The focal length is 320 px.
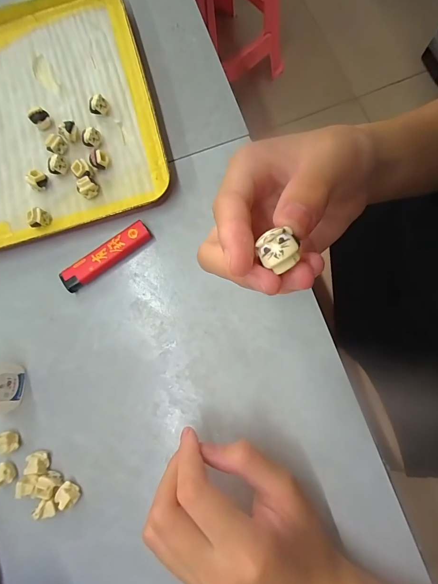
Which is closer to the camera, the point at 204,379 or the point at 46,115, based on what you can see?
the point at 204,379

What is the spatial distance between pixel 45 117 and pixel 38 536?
33.3 cm

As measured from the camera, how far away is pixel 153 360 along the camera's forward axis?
0.819ft

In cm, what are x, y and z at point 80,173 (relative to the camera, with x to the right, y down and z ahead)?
(-11.7, -9.9, 26.8)

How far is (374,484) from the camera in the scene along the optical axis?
0.732 ft

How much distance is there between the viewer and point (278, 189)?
174 mm

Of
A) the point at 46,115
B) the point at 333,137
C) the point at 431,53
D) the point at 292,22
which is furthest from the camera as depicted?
the point at 292,22

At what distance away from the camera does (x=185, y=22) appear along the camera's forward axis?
30.4 centimetres

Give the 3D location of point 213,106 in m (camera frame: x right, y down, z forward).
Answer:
(-0.005, -0.168, 0.289)

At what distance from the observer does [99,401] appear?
24.8cm

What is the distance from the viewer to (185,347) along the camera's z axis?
0.249 metres

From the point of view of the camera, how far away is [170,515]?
162mm

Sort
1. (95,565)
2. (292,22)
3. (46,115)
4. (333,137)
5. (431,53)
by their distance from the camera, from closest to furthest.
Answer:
(333,137)
(95,565)
(46,115)
(431,53)
(292,22)

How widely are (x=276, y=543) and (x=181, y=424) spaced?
0.100 metres

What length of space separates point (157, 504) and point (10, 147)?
12.39 inches

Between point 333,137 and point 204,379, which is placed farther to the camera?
point 204,379

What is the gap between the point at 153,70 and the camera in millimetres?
298

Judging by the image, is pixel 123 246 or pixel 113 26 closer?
pixel 123 246

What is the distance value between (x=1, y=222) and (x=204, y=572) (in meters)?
0.290

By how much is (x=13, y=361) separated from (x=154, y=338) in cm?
11.2

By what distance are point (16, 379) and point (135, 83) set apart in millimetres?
269

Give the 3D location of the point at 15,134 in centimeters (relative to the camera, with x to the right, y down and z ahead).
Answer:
(-18.7, -14.5, 29.3)

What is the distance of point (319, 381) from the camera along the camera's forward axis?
0.238 metres
